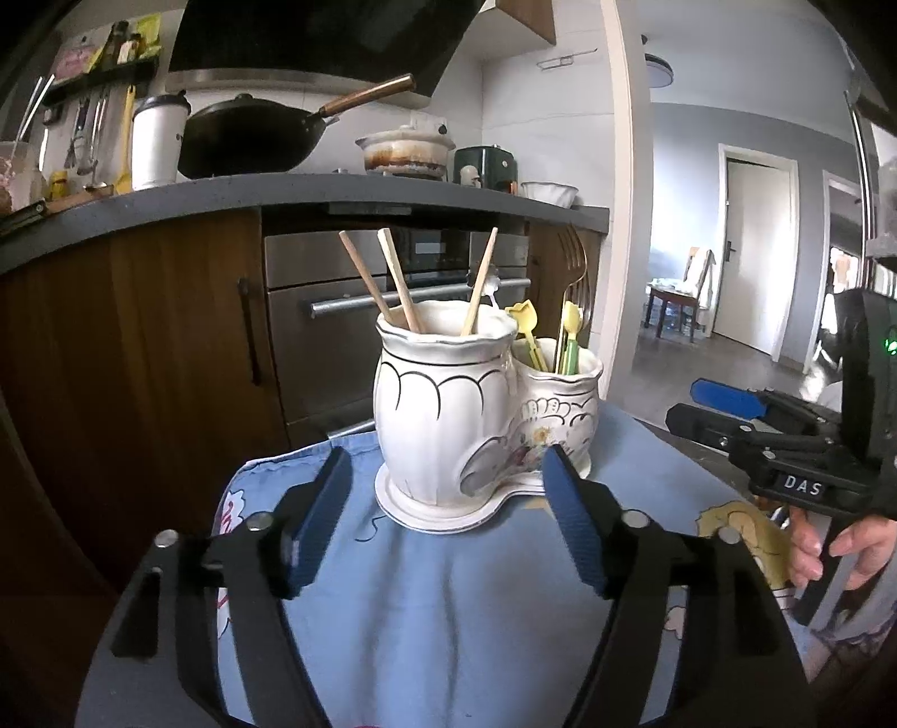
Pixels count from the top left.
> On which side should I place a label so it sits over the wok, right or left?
left
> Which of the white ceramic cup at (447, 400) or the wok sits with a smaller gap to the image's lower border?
the white ceramic cup
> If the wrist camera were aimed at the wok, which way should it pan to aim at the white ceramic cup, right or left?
right
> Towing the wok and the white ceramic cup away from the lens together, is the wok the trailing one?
no
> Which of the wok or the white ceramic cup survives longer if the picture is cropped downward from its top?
the white ceramic cup
